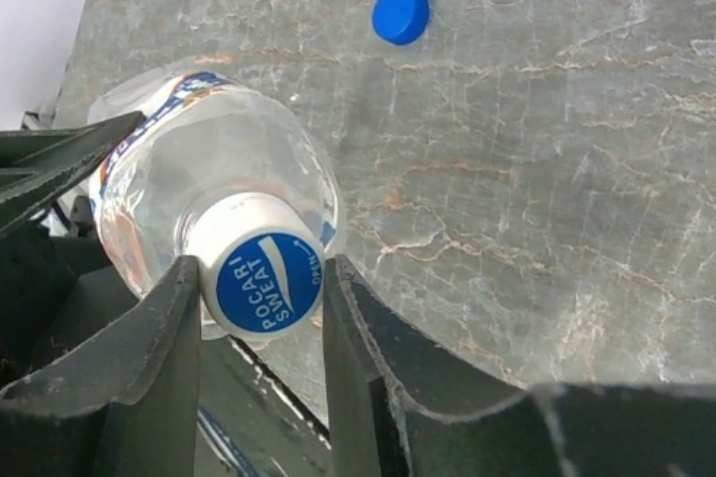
toward the blue cap near (400, 9), the camera-relative depth direction for the bottle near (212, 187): farther
Relative to the bottle, the blue cap near (400, 9) is on the right in the image.
The way the blue cap near (400, 9) must go, vertically in the frame, to land at the bottle is down.
